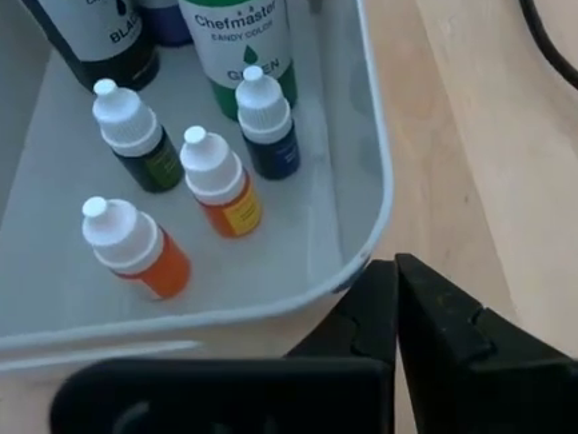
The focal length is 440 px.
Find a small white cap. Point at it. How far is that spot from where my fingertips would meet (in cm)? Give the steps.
Where the fingertips would meet: pixel (394, 269), depth ≈ 10.9 cm
Small white cap: pixel (264, 120), depth ≈ 14.7 cm
Forward = object depth − fingertip depth = 14.7 − 10.9 = 3.8 cm
Right of the fingertips ≈ -4.0 cm
Down from the fingertips ≈ -4.4 cm
Total distance = √(forward² + right² + down²) = √(3.8² + (-4.0)² + (-4.4)²) = 7.1 cm
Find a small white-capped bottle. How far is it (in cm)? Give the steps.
Pixel: (138, 251)
Edge pixels: (112, 272), (154, 221)
Span in pixels = √((154 − 112)² + (272 − 221)²) = 66 px
Actual span ≈ 1.9 cm
Depth = focal length × actual span / span in pixels = 440 × 1.9 / 66 = 12.7 cm
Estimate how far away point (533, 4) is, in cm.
22.3
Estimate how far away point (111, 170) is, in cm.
17.9
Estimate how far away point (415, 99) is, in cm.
19.9
